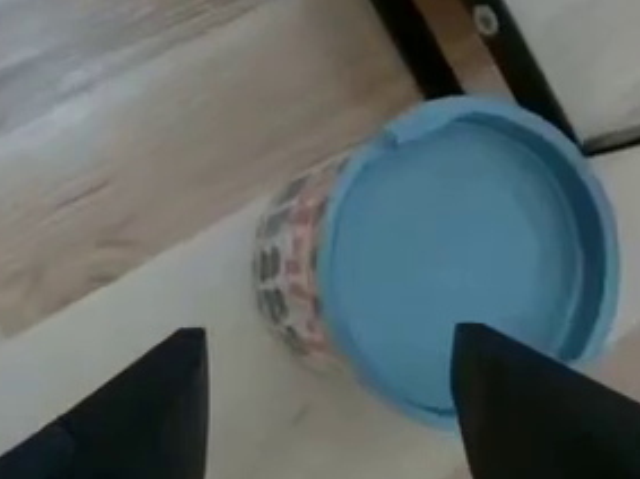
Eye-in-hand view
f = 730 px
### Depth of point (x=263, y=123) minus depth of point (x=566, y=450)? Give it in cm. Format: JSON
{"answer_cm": 11.5}

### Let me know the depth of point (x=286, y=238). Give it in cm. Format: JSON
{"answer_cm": 15.9}

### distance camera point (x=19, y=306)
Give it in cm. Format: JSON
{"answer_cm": 17.2}

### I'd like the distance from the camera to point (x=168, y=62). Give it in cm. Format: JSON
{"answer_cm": 18.5}

